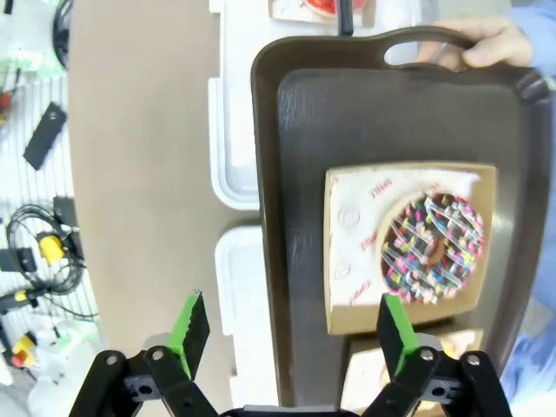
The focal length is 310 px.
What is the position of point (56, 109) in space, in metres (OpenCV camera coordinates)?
(-0.471, -0.225, 0.518)

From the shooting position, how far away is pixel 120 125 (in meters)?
0.42

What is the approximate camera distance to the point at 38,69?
487mm

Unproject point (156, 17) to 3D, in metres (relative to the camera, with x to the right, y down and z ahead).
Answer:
(-0.181, -0.295, 0.376)

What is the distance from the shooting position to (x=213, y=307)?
0.49m

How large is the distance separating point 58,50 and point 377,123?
0.64m

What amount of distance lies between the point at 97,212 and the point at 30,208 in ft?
0.96

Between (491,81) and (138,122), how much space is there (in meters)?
0.44

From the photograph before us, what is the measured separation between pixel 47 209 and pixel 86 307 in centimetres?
25.6

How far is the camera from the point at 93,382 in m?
0.07

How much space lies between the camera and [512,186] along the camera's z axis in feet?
0.82

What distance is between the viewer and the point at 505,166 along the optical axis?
0.24m

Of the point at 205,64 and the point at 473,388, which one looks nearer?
the point at 473,388

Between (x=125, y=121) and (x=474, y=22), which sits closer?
(x=474, y=22)

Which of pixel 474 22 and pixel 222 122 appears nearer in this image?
pixel 474 22

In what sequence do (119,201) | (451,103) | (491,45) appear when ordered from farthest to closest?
(119,201) > (451,103) > (491,45)

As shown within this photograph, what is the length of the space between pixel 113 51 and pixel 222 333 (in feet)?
1.62

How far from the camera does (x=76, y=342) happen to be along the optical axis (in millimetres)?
630

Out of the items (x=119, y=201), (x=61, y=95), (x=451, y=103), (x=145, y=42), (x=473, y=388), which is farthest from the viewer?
(x=61, y=95)

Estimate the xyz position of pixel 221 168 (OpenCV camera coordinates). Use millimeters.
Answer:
(-78, -63, 414)

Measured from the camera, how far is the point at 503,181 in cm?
24.7

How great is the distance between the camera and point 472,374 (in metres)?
0.07

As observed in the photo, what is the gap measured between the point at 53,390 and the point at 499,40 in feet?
2.95
